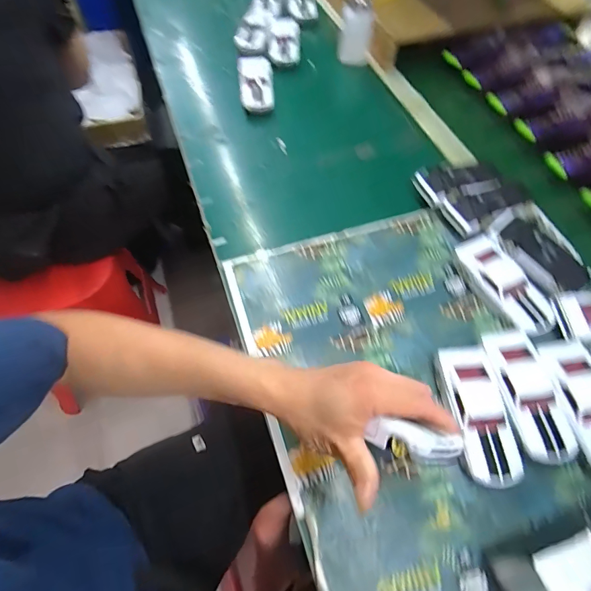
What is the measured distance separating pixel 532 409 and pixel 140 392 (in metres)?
0.40

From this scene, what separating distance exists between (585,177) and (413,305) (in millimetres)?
350

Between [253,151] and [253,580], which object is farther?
[253,580]

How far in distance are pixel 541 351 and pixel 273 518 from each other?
1.913 feet

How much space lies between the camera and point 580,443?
1.253 ft

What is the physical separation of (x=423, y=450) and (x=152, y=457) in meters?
0.46

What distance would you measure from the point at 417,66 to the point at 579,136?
299 millimetres

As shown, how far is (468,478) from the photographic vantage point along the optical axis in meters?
0.38

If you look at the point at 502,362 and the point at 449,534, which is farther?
the point at 502,362

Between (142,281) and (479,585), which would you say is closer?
(479,585)

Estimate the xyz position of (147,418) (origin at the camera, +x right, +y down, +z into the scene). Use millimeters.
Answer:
(-482, 399, 1181)

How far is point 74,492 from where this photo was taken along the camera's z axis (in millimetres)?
457

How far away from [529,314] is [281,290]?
0.29 metres

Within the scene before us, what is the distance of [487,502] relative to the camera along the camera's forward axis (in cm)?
36.9

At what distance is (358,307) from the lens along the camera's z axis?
479mm

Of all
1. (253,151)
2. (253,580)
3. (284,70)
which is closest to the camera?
(253,151)

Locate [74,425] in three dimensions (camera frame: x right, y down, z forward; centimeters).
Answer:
(-67.7, 39.8, 109.7)

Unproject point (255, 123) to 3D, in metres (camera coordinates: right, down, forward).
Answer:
(-0.075, -0.311, 0.682)

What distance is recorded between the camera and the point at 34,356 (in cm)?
30.7

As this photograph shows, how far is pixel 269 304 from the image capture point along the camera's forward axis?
1.565 feet

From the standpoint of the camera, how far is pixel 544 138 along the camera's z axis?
634 millimetres

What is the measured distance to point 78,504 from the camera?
0.43 meters

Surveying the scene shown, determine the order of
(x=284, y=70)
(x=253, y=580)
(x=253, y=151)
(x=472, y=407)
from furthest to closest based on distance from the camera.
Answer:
1. (x=253, y=580)
2. (x=284, y=70)
3. (x=253, y=151)
4. (x=472, y=407)
